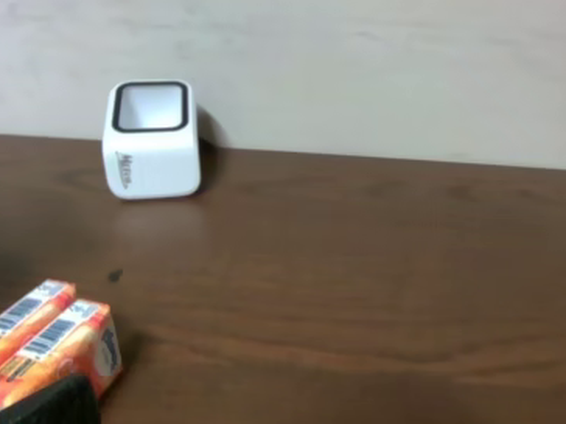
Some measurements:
Comparing how far the spot at (294,22) and the spot at (229,421) are from the camera, the farther is the spot at (294,22).
The spot at (288,44) is farther from the camera than the spot at (61,241) by 11.0 cm.
In terms of distance to the camera, between the spot at (153,357) and the spot at (154,84) the larger belongs to the spot at (154,84).
The scene depth at the spot at (171,107) is 53.3 cm.
